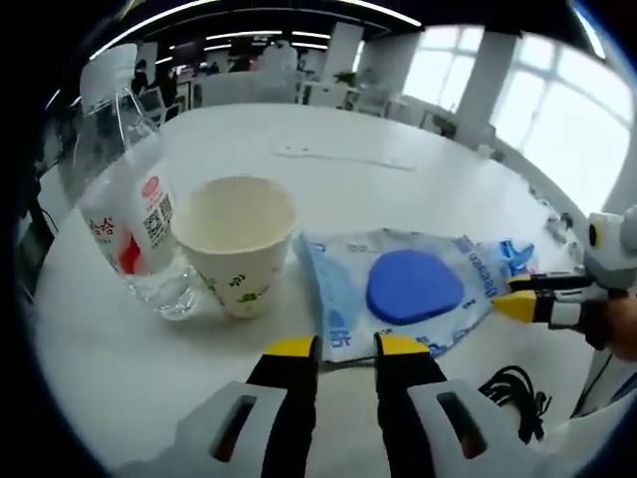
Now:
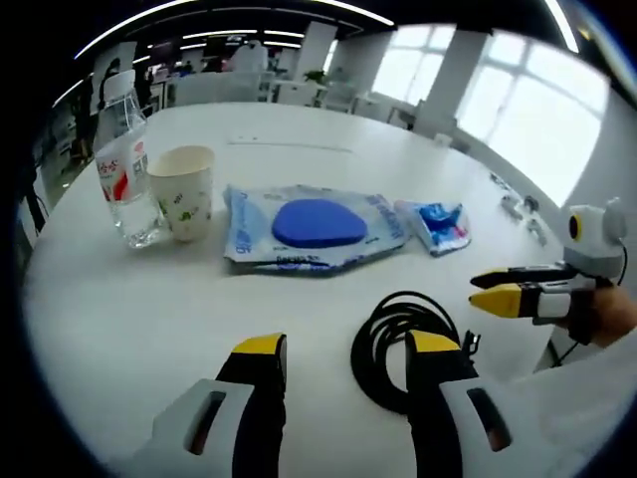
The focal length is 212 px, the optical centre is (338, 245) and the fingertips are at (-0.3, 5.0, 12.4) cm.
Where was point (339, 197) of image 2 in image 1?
[428, 244]
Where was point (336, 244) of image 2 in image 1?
[437, 314]
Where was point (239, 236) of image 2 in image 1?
[332, 320]
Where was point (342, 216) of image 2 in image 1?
[439, 274]
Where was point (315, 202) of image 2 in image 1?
[407, 255]
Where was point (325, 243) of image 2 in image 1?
[428, 315]
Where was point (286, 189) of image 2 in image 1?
[371, 236]
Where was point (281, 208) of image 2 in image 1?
[372, 267]
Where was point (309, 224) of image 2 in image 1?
[408, 290]
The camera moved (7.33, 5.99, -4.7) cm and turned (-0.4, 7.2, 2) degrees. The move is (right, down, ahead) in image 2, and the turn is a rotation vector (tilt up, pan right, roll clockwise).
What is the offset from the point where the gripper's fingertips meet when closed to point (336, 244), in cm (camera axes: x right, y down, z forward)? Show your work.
Same point in image 1: (437, 314)
Lens distortion: too large to triangulate
Depth ≈ 22.8 cm
Right of the camera = (x - centre x) * depth / focal length = (336 - 338) * 22.8 / 212 = -0.2 cm
Down from the camera = (y - centre y) * depth / focal length = (244 - 245) * 22.8 / 212 = -0.1 cm
From the fingertips = (right, down, depth) - fingertips = (-0.2, -0.1, 22.8) - (-0.3, 5.0, 12.4) = (0.1, -5.1, 10.4) cm
Between the fingers? no
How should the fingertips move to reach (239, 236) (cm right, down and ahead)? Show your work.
Same point in image 1: (332, 320)
Lens distortion: small
Without the rotation = (332, 320) rotated by (0.4, -7.2, -2) degrees = (308, 320)
Disparity in y = 320 - 236 = 84 px
Pixels from centre = 320 - 245 = 75 px
Depth = (focal length * move down - pixels from centre * move ahead) / disparity = (212 * 5.99 - 75 * (-4.7)) / 84 = (1269.88 - (-352.5)) / 84 = 1622.38 / 84 = 19.3 cm
Right of the camera ≈ -9.8 cm
Down from the camera ≈ -0.9 cm
From the fingertips = (right, down, depth) - fingertips = (-9.8, -0.9, 19.3) - (-0.3, 5.0, 12.4) = (-9.5, -5.9, 6.9) cm
Between the fingers? no
